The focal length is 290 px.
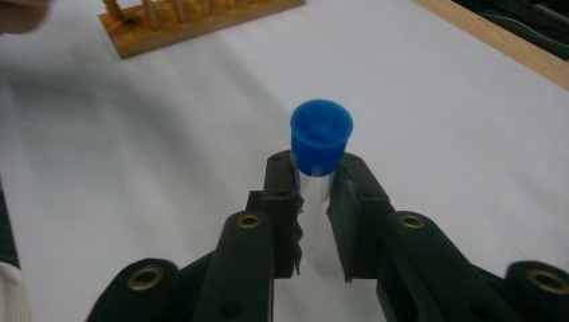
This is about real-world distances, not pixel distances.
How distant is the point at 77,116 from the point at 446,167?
0.33 meters

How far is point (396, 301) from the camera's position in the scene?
6.8 centimetres

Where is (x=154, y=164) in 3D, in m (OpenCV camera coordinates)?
(-0.104, 0.003, 0.235)

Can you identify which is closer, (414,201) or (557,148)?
(414,201)

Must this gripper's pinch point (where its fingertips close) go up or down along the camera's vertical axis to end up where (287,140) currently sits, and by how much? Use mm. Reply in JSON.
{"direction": "up", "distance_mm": 25}

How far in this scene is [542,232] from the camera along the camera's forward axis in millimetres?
219

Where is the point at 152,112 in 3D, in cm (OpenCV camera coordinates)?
(-12.1, -4.5, 26.6)

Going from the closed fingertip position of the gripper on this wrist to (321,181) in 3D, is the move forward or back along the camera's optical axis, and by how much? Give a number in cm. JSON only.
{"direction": "back", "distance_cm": 2.4}

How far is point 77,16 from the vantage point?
0.34m

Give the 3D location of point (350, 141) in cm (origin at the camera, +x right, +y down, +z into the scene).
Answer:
(5.9, -1.7, 25.9)

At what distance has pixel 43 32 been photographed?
32.4 centimetres

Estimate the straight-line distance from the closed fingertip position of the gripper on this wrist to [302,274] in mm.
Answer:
106

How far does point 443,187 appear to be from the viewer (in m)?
0.24

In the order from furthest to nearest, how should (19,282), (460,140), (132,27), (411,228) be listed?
(132,27), (460,140), (19,282), (411,228)

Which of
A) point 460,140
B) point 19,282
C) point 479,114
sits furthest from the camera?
point 479,114

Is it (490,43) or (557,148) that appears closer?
(557,148)

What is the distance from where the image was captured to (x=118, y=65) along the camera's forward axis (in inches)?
11.81

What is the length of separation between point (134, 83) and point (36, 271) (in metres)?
0.18

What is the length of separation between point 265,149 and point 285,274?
0.568 feet

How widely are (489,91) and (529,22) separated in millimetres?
1813

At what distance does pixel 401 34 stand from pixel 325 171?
0.35 m

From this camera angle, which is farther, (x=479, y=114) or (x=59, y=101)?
(x=479, y=114)

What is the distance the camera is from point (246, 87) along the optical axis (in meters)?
0.29

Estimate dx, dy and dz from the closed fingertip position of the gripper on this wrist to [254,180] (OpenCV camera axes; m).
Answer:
(-0.032, 0.009, 0.119)

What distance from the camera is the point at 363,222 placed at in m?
0.08

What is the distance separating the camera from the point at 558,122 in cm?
28.7

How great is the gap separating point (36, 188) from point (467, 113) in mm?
380
